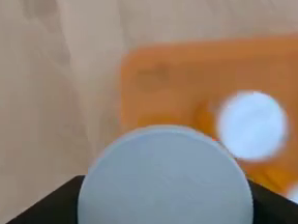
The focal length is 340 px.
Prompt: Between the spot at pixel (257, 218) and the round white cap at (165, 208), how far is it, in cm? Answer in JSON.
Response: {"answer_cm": 2.3}

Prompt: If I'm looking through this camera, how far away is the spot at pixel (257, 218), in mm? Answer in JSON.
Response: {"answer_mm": 85}

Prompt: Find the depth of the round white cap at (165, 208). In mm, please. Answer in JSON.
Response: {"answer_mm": 90}

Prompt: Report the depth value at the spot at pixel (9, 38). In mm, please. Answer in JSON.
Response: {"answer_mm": 259}

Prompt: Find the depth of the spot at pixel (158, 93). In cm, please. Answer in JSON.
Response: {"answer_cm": 28.0}

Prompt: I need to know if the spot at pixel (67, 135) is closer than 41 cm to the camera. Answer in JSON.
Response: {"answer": true}

